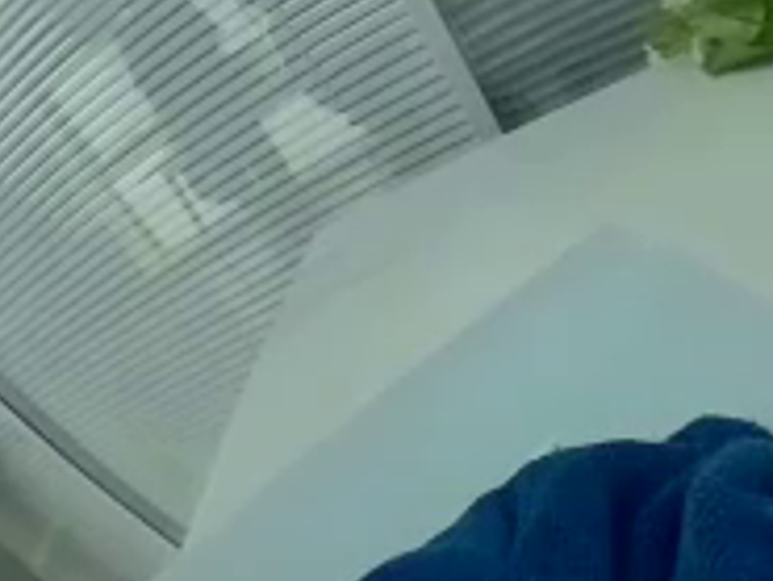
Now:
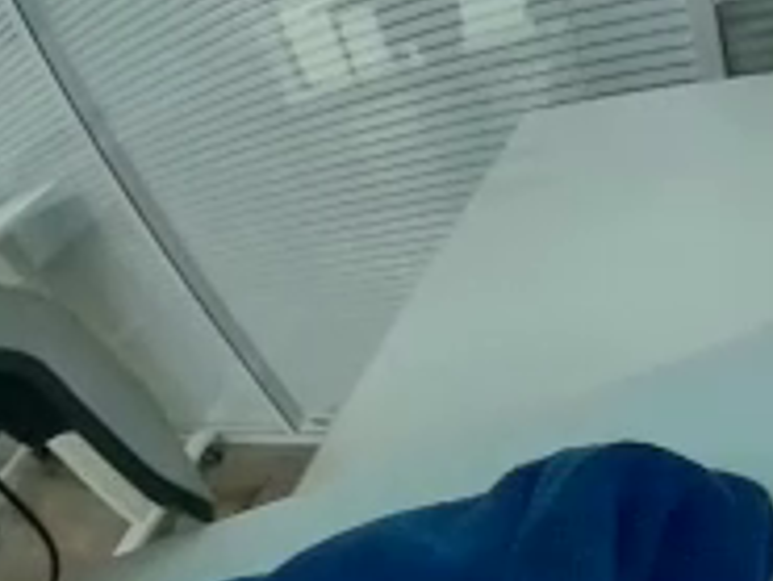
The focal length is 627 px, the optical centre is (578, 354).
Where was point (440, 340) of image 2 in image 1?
[260, 441]
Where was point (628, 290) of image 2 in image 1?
[397, 354]
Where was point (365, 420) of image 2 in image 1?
[209, 523]
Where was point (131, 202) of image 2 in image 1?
[13, 411]
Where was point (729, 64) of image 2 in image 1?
[506, 126]
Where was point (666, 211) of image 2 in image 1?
[428, 277]
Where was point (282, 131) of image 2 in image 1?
[139, 295]
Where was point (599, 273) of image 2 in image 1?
[376, 347]
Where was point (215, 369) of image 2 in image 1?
[144, 553]
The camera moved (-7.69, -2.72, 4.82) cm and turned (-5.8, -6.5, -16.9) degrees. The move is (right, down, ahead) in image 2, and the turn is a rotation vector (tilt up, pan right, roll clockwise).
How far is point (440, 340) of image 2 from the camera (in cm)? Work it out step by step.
In image 1: (260, 441)
Lens distortion: too large to triangulate
Depth ≈ 31.2 cm
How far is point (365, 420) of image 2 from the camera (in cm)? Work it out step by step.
In image 1: (209, 523)
Lens distortion: too large to triangulate
Depth ≈ 28.0 cm
